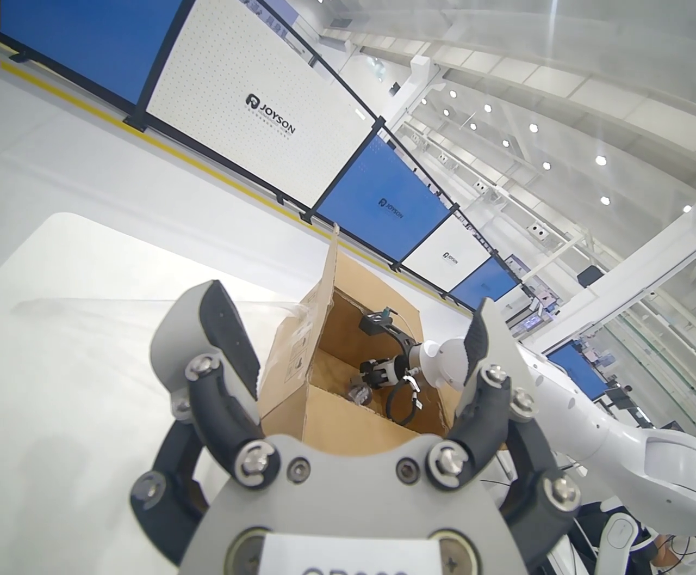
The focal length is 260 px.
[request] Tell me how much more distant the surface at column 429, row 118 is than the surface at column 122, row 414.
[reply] 9.20 metres
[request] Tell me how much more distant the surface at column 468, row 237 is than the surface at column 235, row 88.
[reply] 1.79 metres
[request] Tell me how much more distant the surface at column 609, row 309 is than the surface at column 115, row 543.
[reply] 5.27 metres
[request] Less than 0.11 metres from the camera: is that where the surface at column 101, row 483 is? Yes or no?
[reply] no
